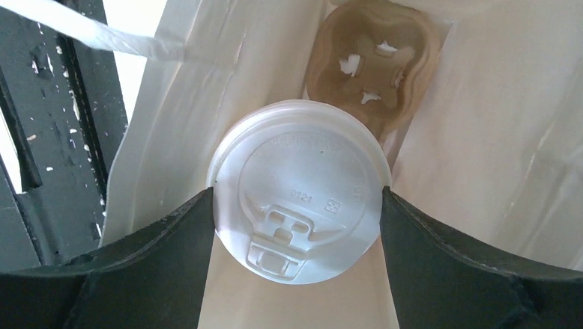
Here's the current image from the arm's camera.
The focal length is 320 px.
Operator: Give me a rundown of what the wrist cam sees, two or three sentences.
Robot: Two dark gripper fingers are on either side of a round white plastic lid, seen from above. Around it is a pale, translucent-looking bag or liner, with a brown molded piece with a few small holes next to the lid. On the left there's a strip of white material and a dark, scuffed surface with light specks.
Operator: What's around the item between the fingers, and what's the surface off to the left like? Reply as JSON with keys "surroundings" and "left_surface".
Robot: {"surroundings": "pale, translucent-looking bag or liner", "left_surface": "dark, scuffed, with light specks"}
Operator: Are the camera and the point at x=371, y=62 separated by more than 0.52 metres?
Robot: no
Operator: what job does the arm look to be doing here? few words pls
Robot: Moving a lidded cup into or out of a bag
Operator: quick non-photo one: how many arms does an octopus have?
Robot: An octopus has eight arms.
